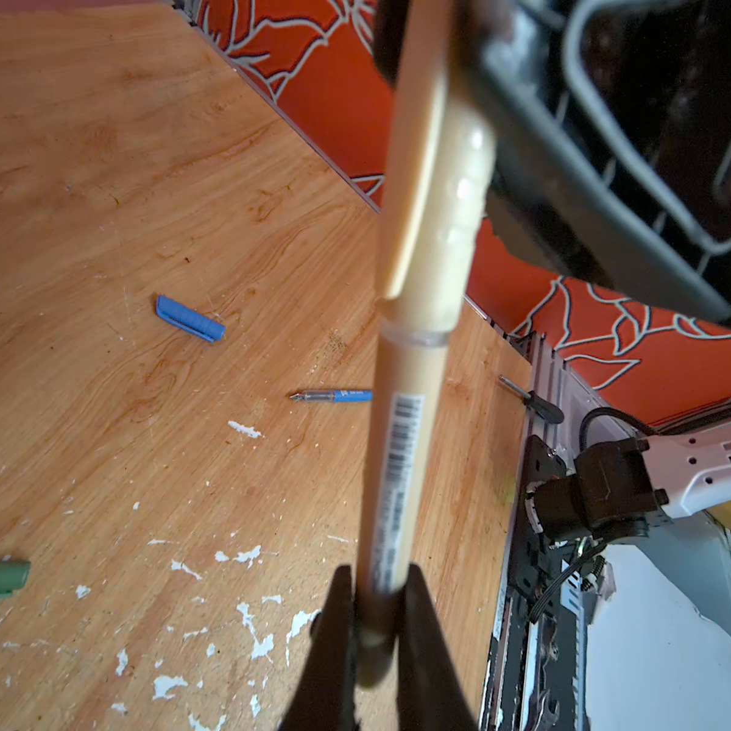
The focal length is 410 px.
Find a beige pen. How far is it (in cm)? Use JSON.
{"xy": [438, 171], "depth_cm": 5.6}
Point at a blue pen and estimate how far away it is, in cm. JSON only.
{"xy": [337, 397], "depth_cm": 40.4}
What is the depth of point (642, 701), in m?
0.462
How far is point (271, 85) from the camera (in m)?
0.641
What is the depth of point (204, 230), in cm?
41.1
